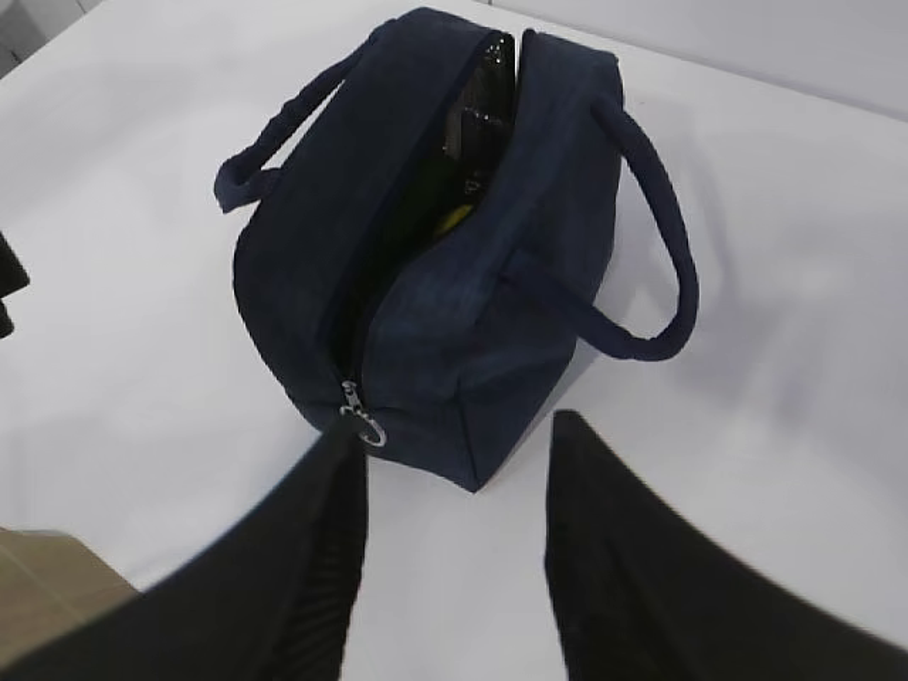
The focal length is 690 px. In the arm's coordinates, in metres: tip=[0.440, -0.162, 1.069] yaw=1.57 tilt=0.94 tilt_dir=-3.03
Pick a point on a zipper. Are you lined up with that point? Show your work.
Zipper: pixel (348, 369)
Going straight down, the gripper lands at: (527, 628)
Gap right in the picture ≈ -0.074 m
Gap up in the picture ≈ 0.105 m
Picture right, in the arm's axes = (cos(yaw), sin(yaw)) = (cos(1.57), sin(1.57)) = (0.001, 1.000)
Picture up, in the arm's axes = (-sin(yaw), cos(yaw)) = (-1.000, 0.001)
Move = gap right · picture right + gap up · picture up = -0.074 · (0.001, 1.000) + 0.105 · (-1.000, 0.001) = (-0.105, -0.074) m
New position = tip + move = (0.440, -0.162) + (-0.105, -0.074) = (0.335, -0.236) m
Distance to move = √((-0.105)² + (-0.074)²) = 0.128 m
Lined up (within 0.02 m)? 0.128 ≥ 0.02, so no
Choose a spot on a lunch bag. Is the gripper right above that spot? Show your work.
Lunch bag: pixel (423, 251)
Going straight down, the gripper lands at: (527, 628)
Gap right in the picture ≈ -0.030 m
Gap up in the picture ≈ 0.142 m
Picture right, in the arm's axes = (cos(yaw), sin(yaw)) = (cos(1.57), sin(1.57)) = (0.001, 1.000)
Picture up, in the arm's axes = (-sin(yaw), cos(yaw)) = (-1.000, 0.001)
Move = gap right · picture right + gap up · picture up = -0.030 · (0.001, 1.000) + 0.142 · (-1.000, 0.001) = (-0.142, -0.030) m
New position = tip + move = (0.440, -0.162) + (-0.142, -0.030) = (0.298, -0.192) m
Distance to move = √((-0.142)² + (-0.030)²) = 0.145 m
Lined up (within 0.02 m)? 0.145 ≥ 0.02, so no
